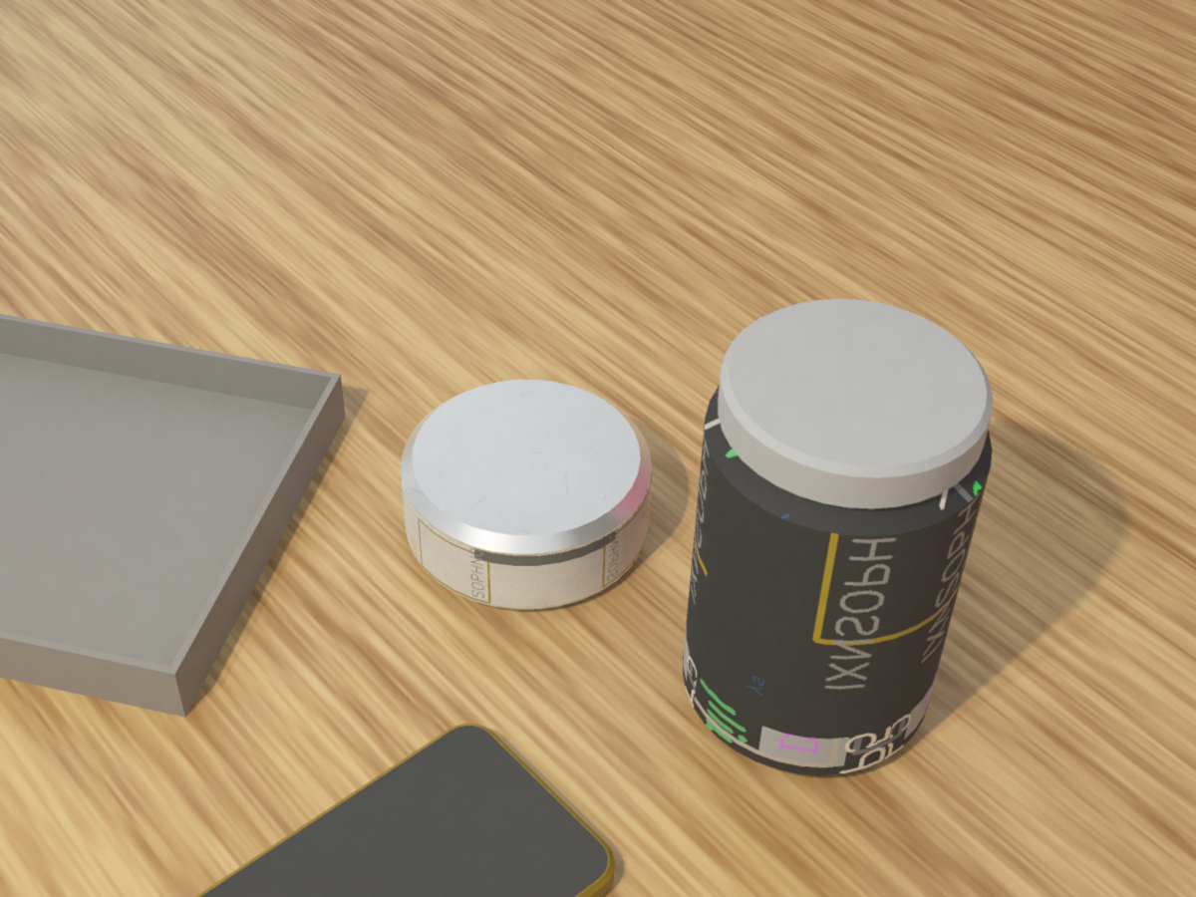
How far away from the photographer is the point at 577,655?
0.527 meters

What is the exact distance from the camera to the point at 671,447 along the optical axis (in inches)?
23.67

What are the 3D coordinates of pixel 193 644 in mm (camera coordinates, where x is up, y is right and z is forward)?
(-61, -125, 502)

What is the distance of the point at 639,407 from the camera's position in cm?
61.7

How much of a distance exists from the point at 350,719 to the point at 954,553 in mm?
195

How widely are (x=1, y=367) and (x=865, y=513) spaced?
14.35 inches

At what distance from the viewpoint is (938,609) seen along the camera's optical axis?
1.487 feet

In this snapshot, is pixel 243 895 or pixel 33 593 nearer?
pixel 243 895

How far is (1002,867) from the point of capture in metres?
0.473

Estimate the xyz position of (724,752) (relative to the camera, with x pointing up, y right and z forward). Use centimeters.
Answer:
(-9.4, 3.9, 50.0)

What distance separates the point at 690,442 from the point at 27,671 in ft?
0.804

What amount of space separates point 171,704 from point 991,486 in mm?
297

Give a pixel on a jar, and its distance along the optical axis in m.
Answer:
(832, 531), 0.417 m

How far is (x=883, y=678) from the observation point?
18.12 inches

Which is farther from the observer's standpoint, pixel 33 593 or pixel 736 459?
pixel 33 593

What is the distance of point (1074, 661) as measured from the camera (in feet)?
1.740

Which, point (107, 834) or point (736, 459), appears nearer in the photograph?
point (736, 459)

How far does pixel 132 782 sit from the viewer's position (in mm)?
487
